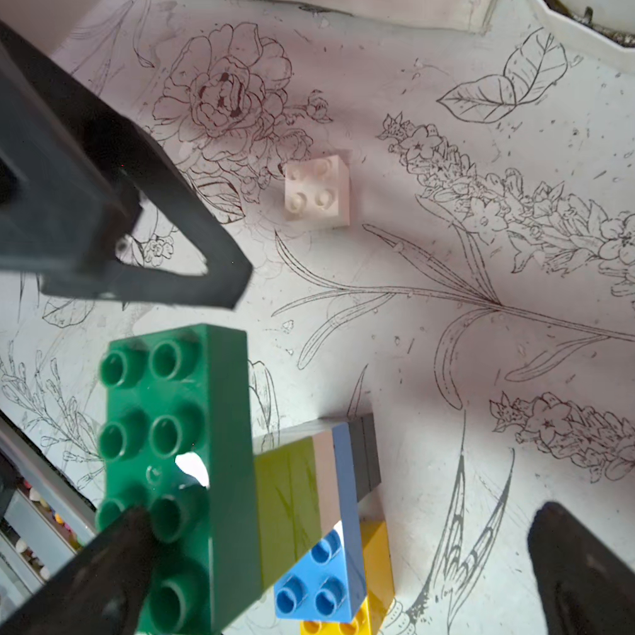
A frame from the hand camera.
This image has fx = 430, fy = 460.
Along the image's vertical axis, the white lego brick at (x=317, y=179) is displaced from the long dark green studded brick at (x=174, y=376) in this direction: up.
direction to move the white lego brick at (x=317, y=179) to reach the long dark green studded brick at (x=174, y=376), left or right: left
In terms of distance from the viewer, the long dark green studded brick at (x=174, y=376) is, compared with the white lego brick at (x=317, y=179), closer.
